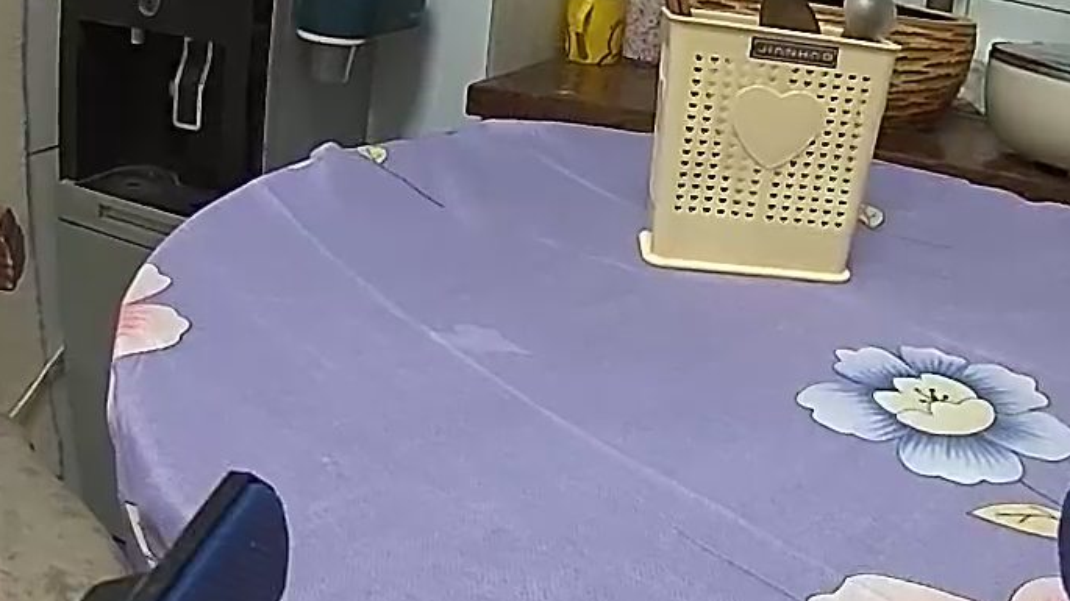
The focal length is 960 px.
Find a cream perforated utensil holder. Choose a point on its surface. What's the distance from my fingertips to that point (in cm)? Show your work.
Where the fingertips would meet: pixel (668, 449), depth ≈ 13.1 cm
Cream perforated utensil holder: pixel (761, 122), depth ≈ 56.9 cm
Ahead = object depth - fingertip depth = 56.9 - 13.1 = 43.8 cm
Right of the fingertips ≈ 5.5 cm
Down from the fingertips ≈ -8.0 cm
Straight-line distance = √(ahead² + right² + down²) = √(43.8² + 5.5² + (-8.0)²) = 44.9 cm
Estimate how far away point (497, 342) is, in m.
0.456
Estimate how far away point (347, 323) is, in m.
0.450
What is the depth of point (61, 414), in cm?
110.4
